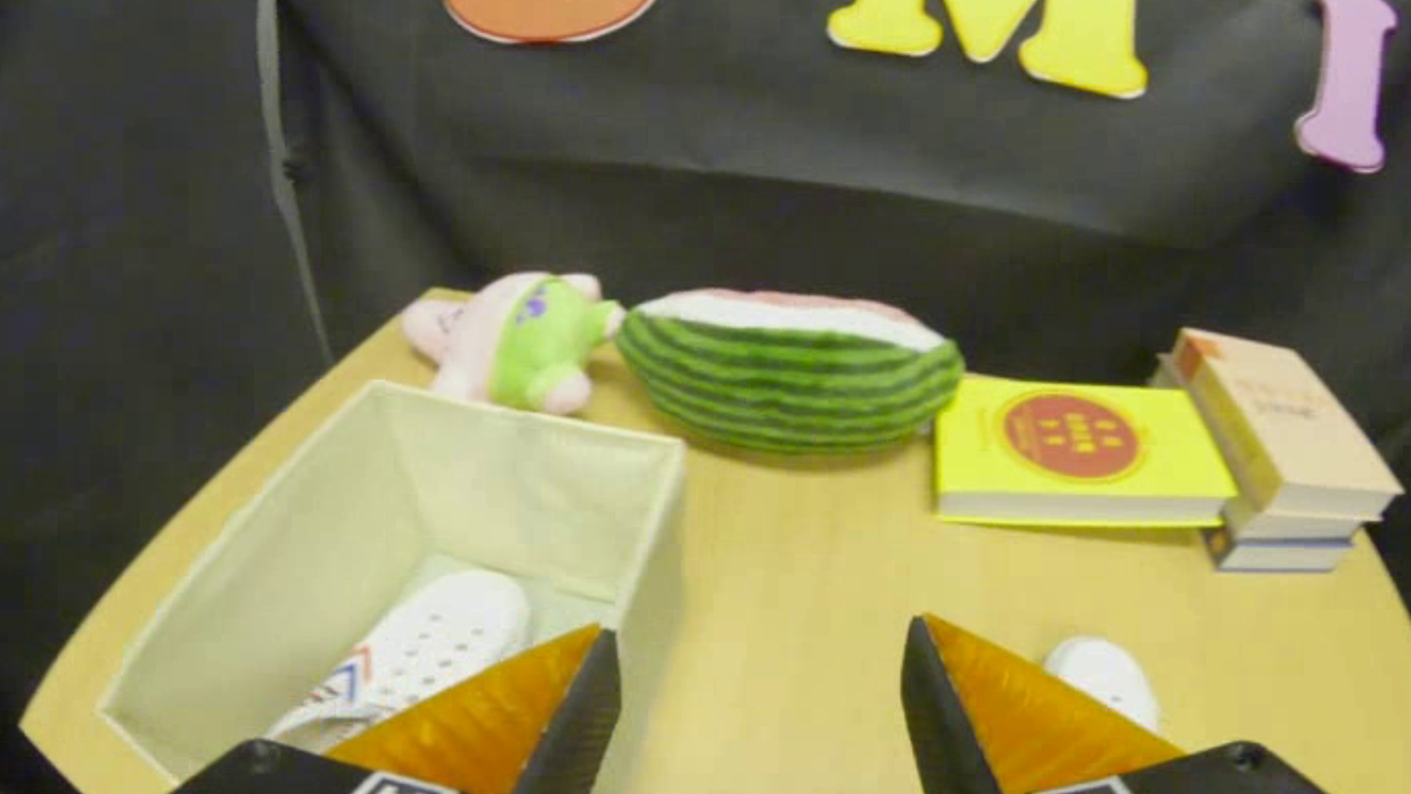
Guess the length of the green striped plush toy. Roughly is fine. That's around 28 cm.
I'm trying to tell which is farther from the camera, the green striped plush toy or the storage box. My answer is the green striped plush toy.
